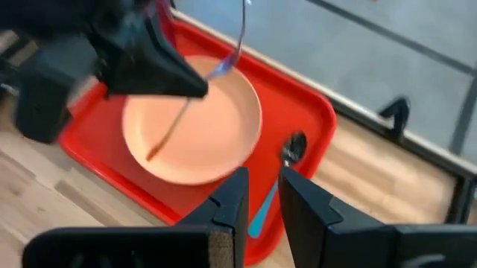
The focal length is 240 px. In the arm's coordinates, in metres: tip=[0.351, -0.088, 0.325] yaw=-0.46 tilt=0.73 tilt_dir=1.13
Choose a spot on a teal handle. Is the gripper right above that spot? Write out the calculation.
Teal handle: at (257, 222)
Going straight down, the gripper lands at: (252, 215)
Gap right in the image: about 0.008 m
Gap up in the image: about -0.012 m
Image right, in the arm's axes = (cos(yaw), sin(yaw)) = (cos(-0.46), sin(-0.46)) = (0.896, -0.444)
Image up, in the arm's axes = (-sin(yaw), cos(yaw)) = (0.444, 0.896)
Move = gap right * image right + gap up * image up = 0.008 * (0.896, -0.444) + (-0.012) * (0.444, 0.896) = (0.002, -0.014) m
New position = tip + move = (0.351, -0.088) + (0.002, -0.014) = (0.353, -0.102) m
Length of the move = sqrt(0.002^2 + (-0.014)^2) = 0.014 m
Lined up (within 0.02 m)? 0.014 < 0.02, so yes
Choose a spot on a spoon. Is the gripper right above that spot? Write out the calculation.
Spoon: at (294, 148)
Going straight down, the gripper lands at: (252, 215)
Gap right in the image: about 0.076 m
Gap up in the image: about 0.117 m
Image right, in the arm's axes = (cos(yaw), sin(yaw)) = (cos(-0.46), sin(-0.46)) = (0.896, -0.444)
Image up, in the arm's axes = (-sin(yaw), cos(yaw)) = (0.444, 0.896)
Move = gap right * image right + gap up * image up = 0.076 * (0.896, -0.444) + 0.117 * (0.444, 0.896) = (0.120, 0.071) m
New position = tip + move = (0.351, -0.088) + (0.120, 0.071) = (0.471, -0.017) m
Length of the move = sqrt(0.120^2 + 0.071^2) = 0.139 m
Lined up (within 0.02 m)? 0.139 >= 0.02, so no
